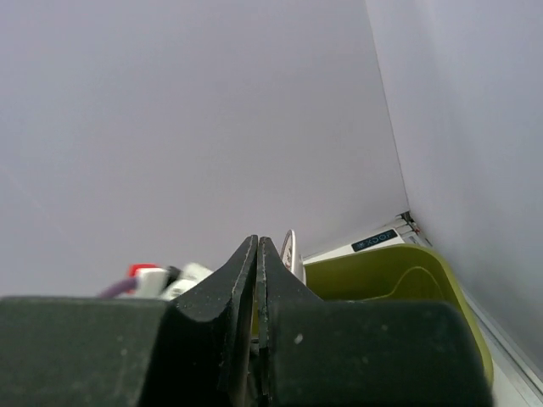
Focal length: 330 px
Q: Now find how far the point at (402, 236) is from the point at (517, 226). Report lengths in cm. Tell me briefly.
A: The distance is about 38.5 centimeters.
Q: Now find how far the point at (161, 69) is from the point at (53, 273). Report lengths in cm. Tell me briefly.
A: The distance is about 60.3 centimeters.
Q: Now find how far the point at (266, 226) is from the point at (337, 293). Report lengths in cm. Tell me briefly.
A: The distance is about 29.4 centimeters.
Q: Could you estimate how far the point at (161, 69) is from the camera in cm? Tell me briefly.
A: 64.1 centimeters.
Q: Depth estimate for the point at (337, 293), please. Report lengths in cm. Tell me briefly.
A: 61.1 centimeters, roughly.
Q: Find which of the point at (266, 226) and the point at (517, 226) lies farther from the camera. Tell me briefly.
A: The point at (266, 226) is the more distant one.
